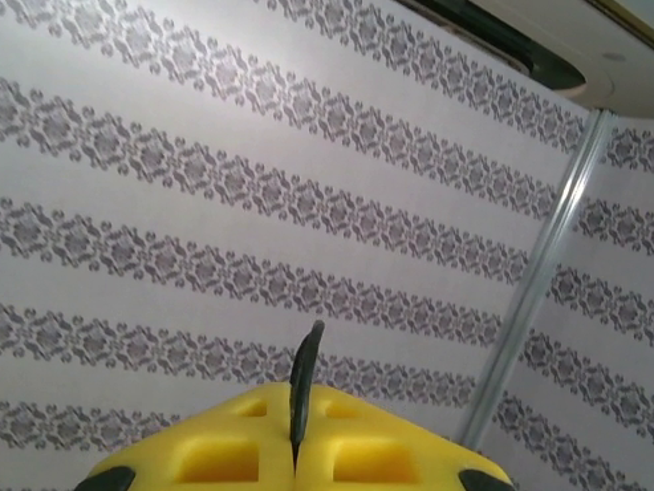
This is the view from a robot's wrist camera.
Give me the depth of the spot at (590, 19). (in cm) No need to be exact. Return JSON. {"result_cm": 302}
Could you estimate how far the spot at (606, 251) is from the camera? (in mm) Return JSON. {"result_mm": 947}
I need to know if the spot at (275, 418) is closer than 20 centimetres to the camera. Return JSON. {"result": true}
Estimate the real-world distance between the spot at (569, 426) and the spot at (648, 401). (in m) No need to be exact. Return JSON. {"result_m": 0.14}
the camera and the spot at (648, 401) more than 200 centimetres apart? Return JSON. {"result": false}
